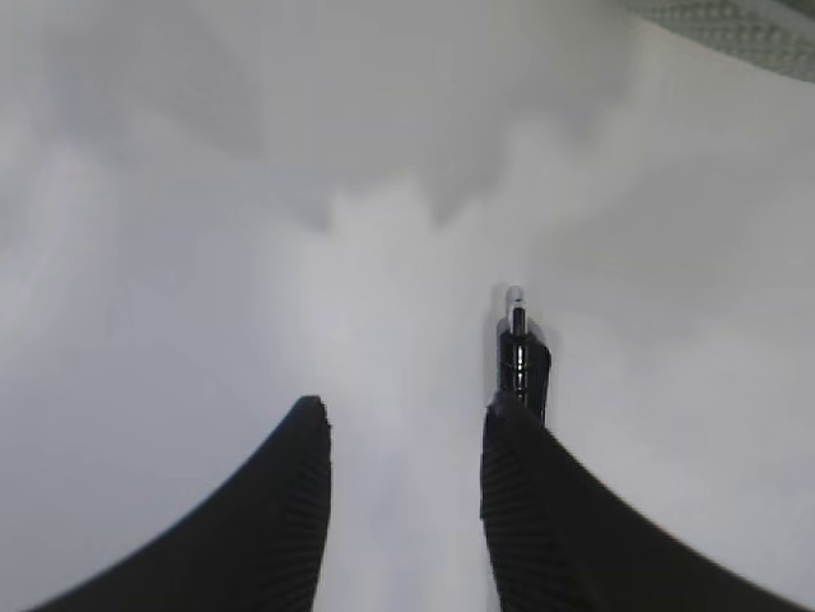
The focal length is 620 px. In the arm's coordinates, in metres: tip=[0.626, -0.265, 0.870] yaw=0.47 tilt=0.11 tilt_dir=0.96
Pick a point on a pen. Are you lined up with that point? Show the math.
Pen: pixel (521, 351)
Spot straight below the gripper: (376, 275)
Error right in the picture ≈ 0.045 m
Error up in the picture ≈ -0.023 m
Picture right, in the arm's axes = (cos(yaw), sin(yaw)) = (cos(0.47), sin(0.47)) = (0.892, 0.453)
Picture up, in the arm's axes = (-sin(yaw), cos(yaw)) = (-0.453, 0.892)
Move = error right × picture right + error up × picture up = 0.045 × (0.892, 0.453) + (-0.023) × (-0.453, 0.892) = (0.051, 0.000) m
Goal = tip + move = (0.626, -0.265) + (0.051, 0.000) = (0.677, -0.265) m
Distance to move = √(0.051² + 0.000²) = 0.051 m
Lined up (within 0.02 m)? 0.051 ≥ 0.02, so no
